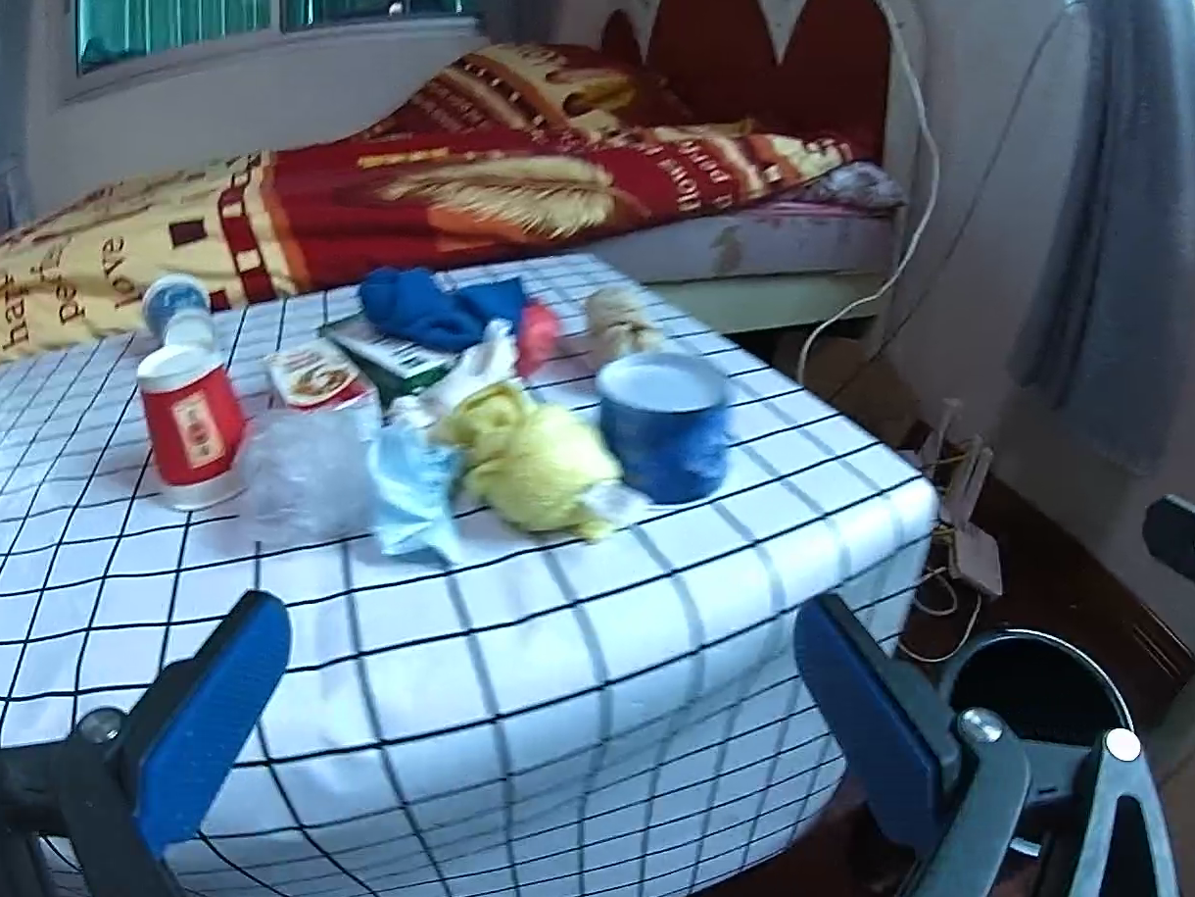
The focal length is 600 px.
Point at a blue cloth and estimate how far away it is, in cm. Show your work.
Location: (404, 303)
Opposite edges: (362, 303), (519, 319)
Apparent size = √((519 − 362)² + (319 − 303)²) = 158 px
Actual size ≈ 10.9 cm
Distance = focal length × actual size ÷ apparent size = 600 × 10.9 ÷ 158 = 41.4 cm
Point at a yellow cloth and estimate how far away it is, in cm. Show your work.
Location: (534, 458)
Opposite edges: (500, 515), (571, 412)
Apparent size = √((571 − 500)² + (515 − 412)²) = 125 px
Actual size ≈ 5.9 cm
Distance = focal length × actual size ÷ apparent size = 600 × 5.9 ÷ 125 = 28.3 cm
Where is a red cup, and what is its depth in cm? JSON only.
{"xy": [186, 391], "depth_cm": 28.8}
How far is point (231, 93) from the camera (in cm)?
162.8
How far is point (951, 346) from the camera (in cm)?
94.0
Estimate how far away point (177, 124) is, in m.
1.597
